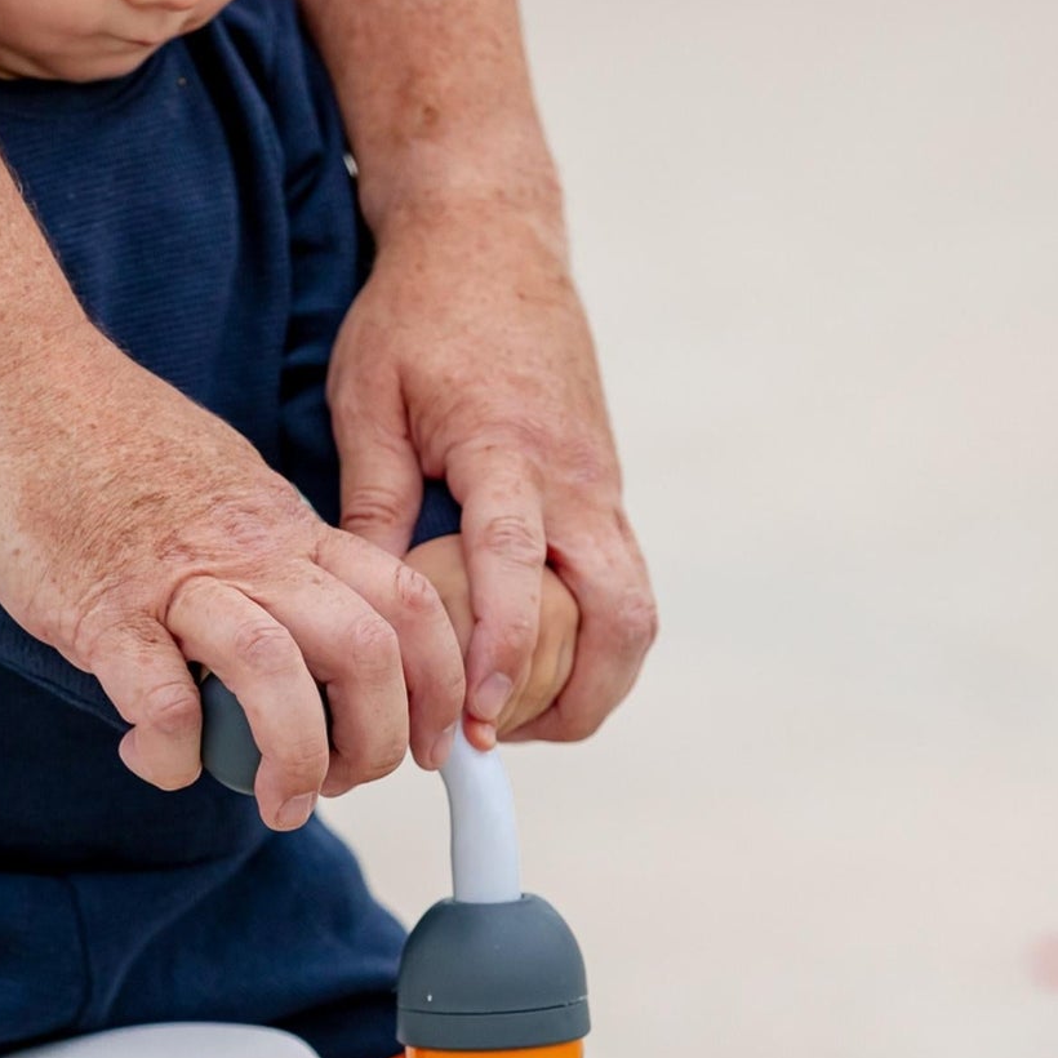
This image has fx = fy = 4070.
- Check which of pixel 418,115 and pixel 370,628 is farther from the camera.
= pixel 418,115
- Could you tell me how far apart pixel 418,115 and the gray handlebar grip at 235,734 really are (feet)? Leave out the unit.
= 0.9
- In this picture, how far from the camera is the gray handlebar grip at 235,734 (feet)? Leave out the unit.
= 3.5
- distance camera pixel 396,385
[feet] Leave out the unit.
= 4.0
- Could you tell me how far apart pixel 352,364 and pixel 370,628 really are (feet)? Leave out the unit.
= 0.6
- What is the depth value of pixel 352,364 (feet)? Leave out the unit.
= 4.0
